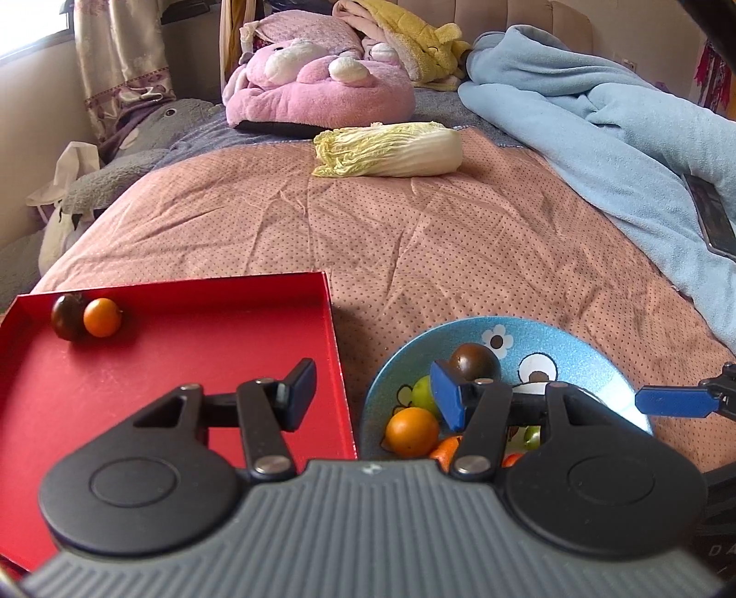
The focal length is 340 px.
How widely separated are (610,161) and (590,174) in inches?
1.55

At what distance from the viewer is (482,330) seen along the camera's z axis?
0.25 metres

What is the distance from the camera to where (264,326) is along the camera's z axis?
255mm

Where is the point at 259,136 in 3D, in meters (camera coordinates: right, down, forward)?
(-0.208, -0.267, 0.561)

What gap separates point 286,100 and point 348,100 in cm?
11.4

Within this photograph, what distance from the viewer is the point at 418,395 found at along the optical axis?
199 mm

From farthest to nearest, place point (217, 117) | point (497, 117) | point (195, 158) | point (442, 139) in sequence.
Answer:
1. point (217, 117)
2. point (497, 117)
3. point (195, 158)
4. point (442, 139)

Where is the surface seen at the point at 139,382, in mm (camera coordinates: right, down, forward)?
(-173, 73, 202)

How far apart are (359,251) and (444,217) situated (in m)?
0.10

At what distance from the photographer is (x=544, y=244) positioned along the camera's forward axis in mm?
341

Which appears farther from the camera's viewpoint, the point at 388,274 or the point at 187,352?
the point at 388,274

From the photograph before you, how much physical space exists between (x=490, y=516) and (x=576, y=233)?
17.24 inches

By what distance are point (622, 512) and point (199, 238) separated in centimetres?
39.2

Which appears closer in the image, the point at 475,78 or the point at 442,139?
the point at 442,139

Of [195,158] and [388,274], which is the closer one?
[388,274]

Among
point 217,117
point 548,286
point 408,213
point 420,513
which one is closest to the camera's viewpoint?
point 420,513

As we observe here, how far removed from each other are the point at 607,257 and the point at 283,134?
0.54 m

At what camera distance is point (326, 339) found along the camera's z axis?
0.25 m

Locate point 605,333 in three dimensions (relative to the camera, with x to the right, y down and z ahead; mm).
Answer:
(210, 45, 257)

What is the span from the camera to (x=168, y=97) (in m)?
1.04

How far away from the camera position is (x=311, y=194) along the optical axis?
40.6cm

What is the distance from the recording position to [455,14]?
135.8cm

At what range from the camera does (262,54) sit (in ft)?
1.80
